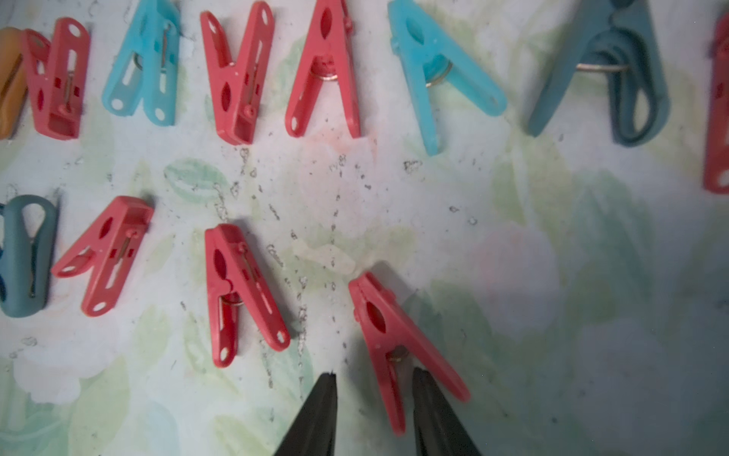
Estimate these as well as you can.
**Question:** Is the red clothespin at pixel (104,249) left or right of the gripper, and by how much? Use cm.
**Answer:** left by 12.3 cm

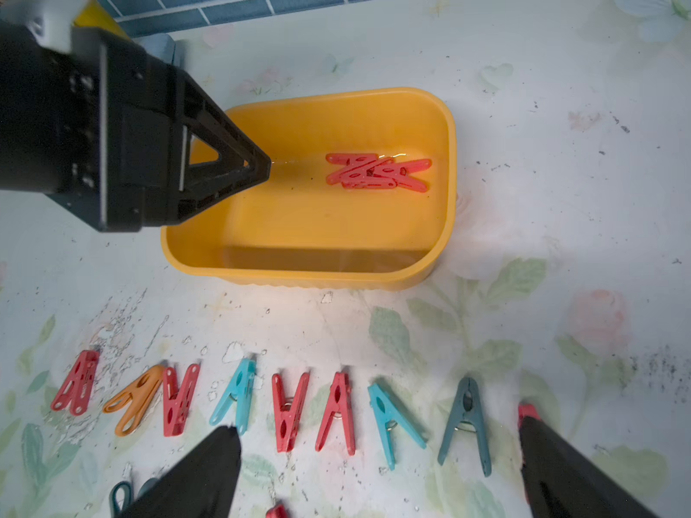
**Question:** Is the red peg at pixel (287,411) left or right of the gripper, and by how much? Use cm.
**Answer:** left by 6.9 cm

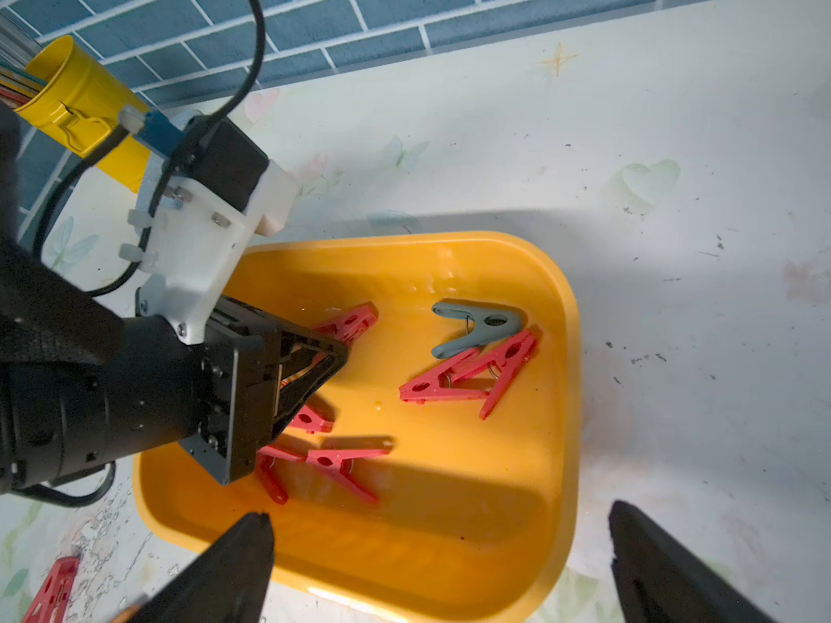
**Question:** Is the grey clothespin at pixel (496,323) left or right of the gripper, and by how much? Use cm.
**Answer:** right by 4.1 cm

